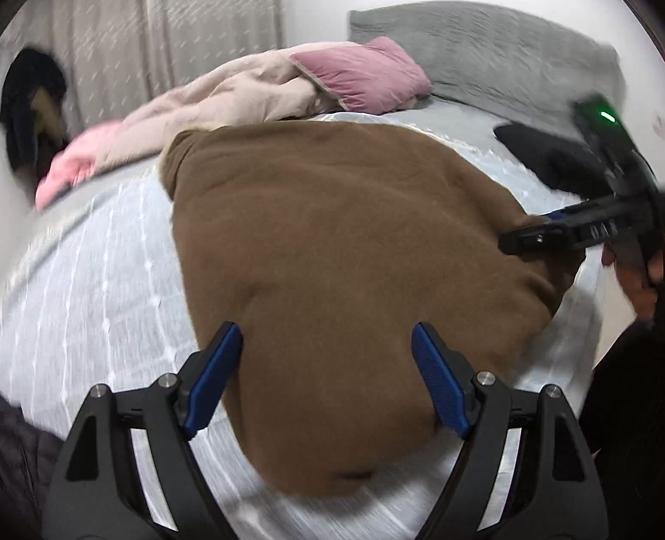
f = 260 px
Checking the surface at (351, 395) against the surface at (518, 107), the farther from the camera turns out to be the surface at (518, 107).
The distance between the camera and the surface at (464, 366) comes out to 7.9 cm.
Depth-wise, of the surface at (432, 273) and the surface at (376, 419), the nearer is the surface at (376, 419).
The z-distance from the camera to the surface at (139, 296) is 21.8 cm.
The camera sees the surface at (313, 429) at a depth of 9.7 cm.
